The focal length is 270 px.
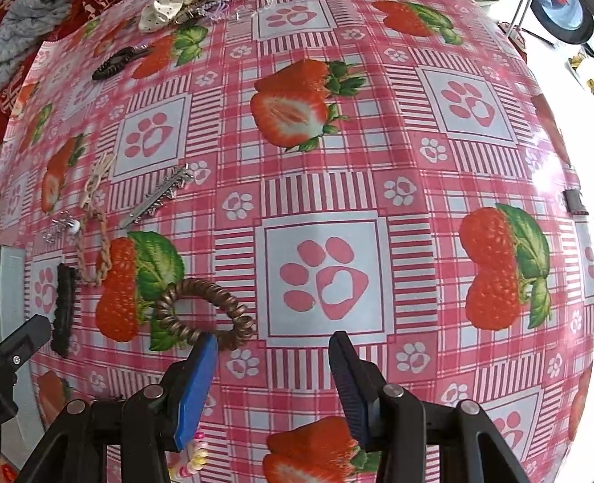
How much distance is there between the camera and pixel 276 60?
18.3cm

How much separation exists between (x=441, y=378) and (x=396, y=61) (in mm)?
221

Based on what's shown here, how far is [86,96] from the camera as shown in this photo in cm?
21.7

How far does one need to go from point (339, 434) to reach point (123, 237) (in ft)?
0.634

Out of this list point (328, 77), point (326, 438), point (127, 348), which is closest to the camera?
point (326, 438)

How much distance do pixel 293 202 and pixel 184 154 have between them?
88 mm

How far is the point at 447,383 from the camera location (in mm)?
124

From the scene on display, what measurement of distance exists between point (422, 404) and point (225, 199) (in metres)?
0.147

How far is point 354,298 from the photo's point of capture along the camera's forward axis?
0.141m

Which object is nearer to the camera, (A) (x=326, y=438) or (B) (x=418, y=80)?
(A) (x=326, y=438)

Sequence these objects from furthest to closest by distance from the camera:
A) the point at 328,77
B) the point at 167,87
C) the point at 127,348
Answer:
the point at 167,87
the point at 328,77
the point at 127,348

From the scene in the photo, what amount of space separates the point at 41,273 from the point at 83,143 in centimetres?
13.6

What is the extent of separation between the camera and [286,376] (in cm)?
13.7

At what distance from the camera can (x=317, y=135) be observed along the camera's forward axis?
163 millimetres

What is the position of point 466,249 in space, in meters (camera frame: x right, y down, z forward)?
(0.100, 0.002, 0.139)

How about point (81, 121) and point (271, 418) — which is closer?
point (271, 418)

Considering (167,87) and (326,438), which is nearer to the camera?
(326,438)

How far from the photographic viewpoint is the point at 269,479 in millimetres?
123

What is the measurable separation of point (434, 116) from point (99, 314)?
0.913 ft

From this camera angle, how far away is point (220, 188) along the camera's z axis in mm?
165

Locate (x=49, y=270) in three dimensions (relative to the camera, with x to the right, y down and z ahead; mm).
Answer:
(-228, 20, 174)

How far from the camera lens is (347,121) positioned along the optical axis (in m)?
0.163

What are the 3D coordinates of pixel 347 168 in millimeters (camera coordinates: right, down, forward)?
(30, -43, 157)
